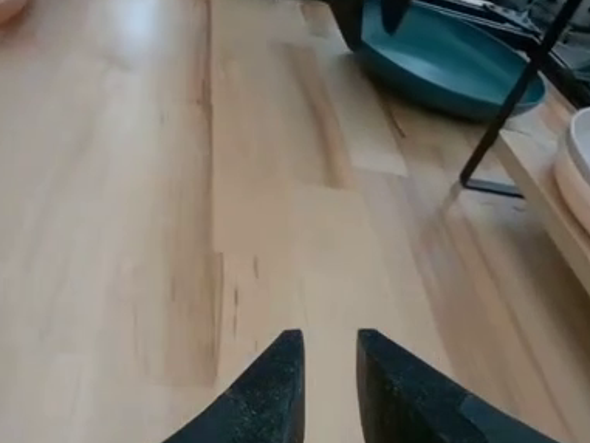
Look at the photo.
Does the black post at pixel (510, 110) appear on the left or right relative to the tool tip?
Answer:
Right
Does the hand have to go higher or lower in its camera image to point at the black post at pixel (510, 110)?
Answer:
Up
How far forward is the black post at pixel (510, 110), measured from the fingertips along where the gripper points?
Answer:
Approx. 23.5 centimeters
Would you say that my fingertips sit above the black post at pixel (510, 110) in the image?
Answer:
No
